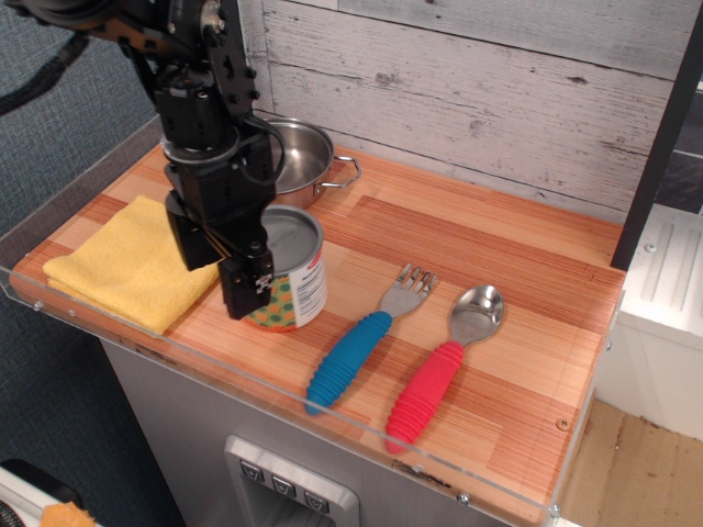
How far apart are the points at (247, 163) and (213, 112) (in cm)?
4.1
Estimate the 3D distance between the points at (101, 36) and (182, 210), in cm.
14.2
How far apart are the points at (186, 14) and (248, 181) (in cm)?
11.0
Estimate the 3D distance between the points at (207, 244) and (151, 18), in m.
0.191
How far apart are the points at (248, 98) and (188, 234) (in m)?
0.108
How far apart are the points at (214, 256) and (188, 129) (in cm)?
12.6
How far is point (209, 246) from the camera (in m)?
0.432
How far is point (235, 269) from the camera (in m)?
0.361
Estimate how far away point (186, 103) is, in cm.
32.1
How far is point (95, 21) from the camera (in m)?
0.226
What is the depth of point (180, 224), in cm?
40.7
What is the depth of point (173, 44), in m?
0.268
